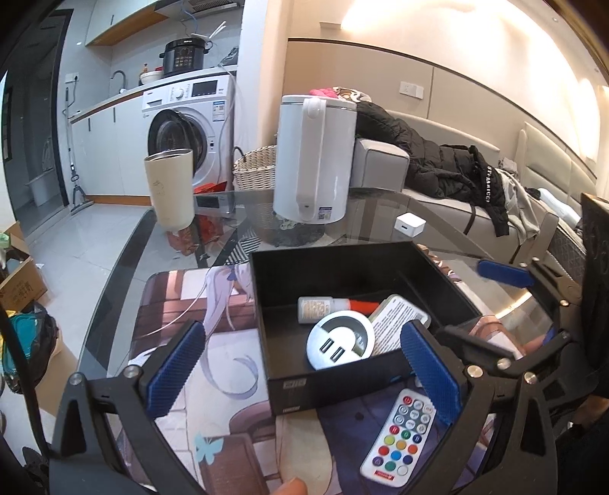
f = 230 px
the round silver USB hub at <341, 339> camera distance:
0.179 meters
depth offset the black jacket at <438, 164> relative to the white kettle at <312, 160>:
0.704 meters
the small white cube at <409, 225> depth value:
0.406 meters
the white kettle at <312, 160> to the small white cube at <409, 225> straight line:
0.226 meters
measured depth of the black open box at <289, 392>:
0.120 meters
